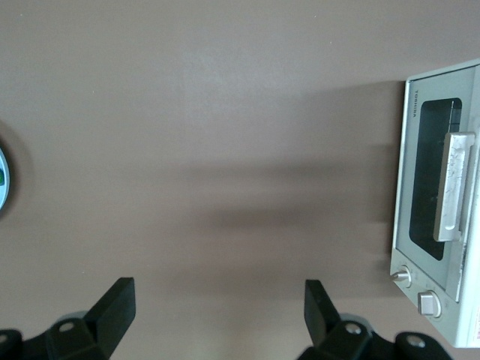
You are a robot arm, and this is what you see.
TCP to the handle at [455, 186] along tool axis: 7.5 inches
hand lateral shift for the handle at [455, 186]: 10.2 inches right
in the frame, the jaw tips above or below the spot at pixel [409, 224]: below
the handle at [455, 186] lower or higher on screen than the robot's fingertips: higher
